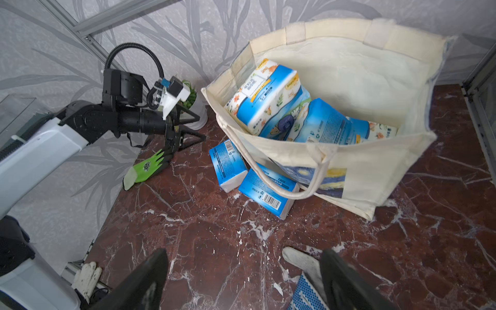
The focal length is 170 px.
With respect to the fingers, the canvas bag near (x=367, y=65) is located on the right.
The approach-axis offset between the TCP and the barcoded tissue pack near (x=254, y=187) is 12.4 in.
Relative to the camera, the canvas bag sits at a depth of 12.6 in.
To bring the jaws onto the canvas bag vertically in the wrist view, the gripper should travel 3.3 in up.
From the hand's current position, the barcoded tissue pack near (x=254, y=187) is to the right.
